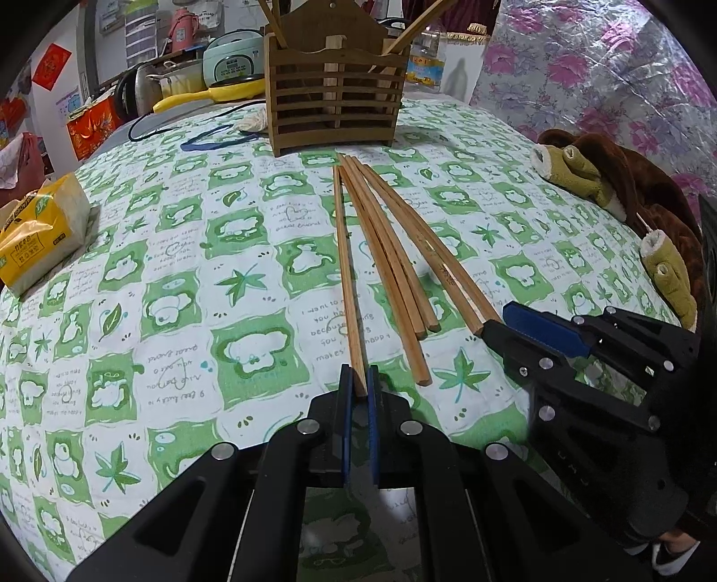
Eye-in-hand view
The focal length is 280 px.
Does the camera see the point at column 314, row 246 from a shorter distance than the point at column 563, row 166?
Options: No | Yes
Yes
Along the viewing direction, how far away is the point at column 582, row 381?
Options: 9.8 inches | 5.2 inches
5.2 inches
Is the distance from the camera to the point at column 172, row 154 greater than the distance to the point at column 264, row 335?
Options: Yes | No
Yes
